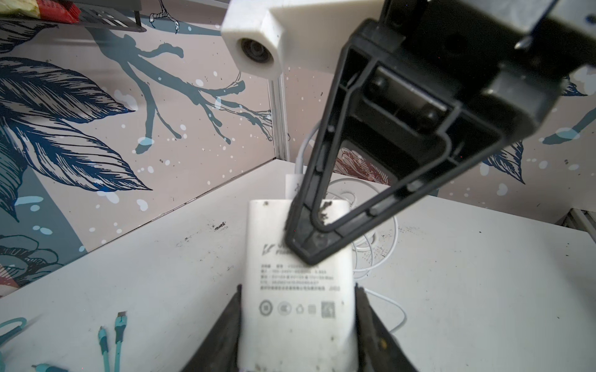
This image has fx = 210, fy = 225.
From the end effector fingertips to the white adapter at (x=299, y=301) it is 0.02 m.
